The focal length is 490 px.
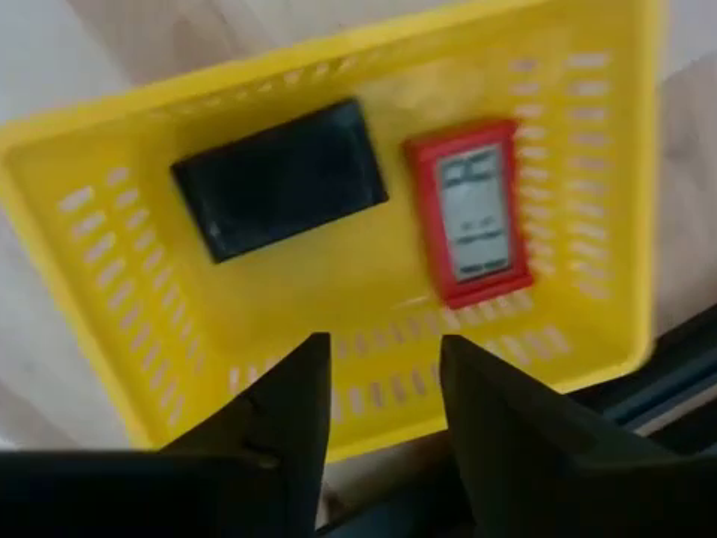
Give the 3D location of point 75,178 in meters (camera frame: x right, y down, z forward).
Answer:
(-0.073, -0.023, 0.122)

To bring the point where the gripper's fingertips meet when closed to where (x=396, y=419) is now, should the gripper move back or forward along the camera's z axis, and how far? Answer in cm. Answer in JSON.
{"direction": "forward", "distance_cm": 4.0}

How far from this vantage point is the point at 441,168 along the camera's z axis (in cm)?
16.2

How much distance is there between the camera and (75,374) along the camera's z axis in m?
0.183

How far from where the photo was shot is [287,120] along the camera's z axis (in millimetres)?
156

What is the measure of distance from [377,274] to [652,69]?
105 mm

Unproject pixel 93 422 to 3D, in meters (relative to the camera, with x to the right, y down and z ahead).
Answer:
(-0.108, 0.062, 0.193)

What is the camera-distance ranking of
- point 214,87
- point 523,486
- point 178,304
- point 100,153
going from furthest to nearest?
1. point 178,304
2. point 100,153
3. point 214,87
4. point 523,486

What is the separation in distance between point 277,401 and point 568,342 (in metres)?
0.122

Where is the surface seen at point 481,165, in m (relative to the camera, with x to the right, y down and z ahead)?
(0.041, -0.035, 0.164)

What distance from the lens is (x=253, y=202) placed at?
5.91 inches

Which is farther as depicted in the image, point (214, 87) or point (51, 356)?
point (51, 356)

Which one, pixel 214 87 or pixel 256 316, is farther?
pixel 256 316

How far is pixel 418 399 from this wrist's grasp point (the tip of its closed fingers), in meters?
0.052

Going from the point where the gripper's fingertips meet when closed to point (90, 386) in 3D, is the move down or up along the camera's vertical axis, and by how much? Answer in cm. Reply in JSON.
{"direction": "down", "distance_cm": 2.7}

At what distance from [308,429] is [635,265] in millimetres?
111

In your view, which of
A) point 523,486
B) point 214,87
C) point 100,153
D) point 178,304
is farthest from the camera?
point 178,304

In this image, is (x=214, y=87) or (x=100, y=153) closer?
(x=214, y=87)

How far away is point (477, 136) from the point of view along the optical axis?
0.523ft

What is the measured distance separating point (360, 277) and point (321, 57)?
0.096 meters

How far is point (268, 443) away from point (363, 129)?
0.358 feet

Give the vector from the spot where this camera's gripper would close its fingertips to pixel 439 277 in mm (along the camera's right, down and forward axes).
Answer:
(23, -16, 69)

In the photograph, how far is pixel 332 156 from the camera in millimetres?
149

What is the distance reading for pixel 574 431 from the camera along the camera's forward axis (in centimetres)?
6.5

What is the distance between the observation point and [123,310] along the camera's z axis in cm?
13.2

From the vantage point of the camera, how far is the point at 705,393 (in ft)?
0.754

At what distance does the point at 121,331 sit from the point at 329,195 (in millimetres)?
72
